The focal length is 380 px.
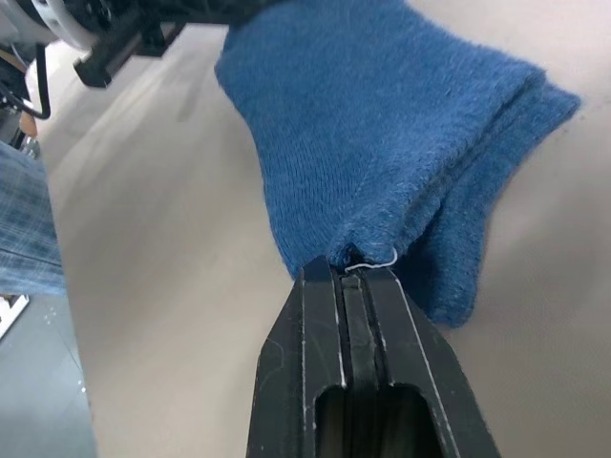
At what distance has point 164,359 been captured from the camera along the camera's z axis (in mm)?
146

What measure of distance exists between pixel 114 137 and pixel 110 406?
6.89 inches

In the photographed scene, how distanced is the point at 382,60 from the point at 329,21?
0.033 meters

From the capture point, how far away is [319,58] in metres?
0.144

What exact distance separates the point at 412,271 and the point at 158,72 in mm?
239

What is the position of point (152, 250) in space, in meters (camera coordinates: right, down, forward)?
(-0.071, 0.010, 0.179)

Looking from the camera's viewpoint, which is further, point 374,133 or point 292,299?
point 374,133

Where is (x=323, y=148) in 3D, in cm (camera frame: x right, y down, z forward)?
(0.8, -2.7, 12.8)

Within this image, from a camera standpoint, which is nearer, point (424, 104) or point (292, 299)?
point (292, 299)

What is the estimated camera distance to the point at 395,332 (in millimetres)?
64

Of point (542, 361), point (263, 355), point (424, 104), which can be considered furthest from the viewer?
point (424, 104)

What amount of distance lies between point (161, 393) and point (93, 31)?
17.8cm

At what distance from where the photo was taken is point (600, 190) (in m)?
0.095

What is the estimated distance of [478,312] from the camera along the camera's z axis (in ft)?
0.315

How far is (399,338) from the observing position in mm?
63

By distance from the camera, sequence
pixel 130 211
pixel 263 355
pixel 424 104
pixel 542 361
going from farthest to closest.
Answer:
pixel 130 211
pixel 424 104
pixel 542 361
pixel 263 355

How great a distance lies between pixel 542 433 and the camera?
0.082 m

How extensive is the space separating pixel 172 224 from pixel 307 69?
0.307ft

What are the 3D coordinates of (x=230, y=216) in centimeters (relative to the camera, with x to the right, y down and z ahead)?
(-3.0, -0.5, 15.9)

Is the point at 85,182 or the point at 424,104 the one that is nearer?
the point at 424,104

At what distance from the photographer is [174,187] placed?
19.0 cm

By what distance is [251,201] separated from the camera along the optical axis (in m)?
0.156
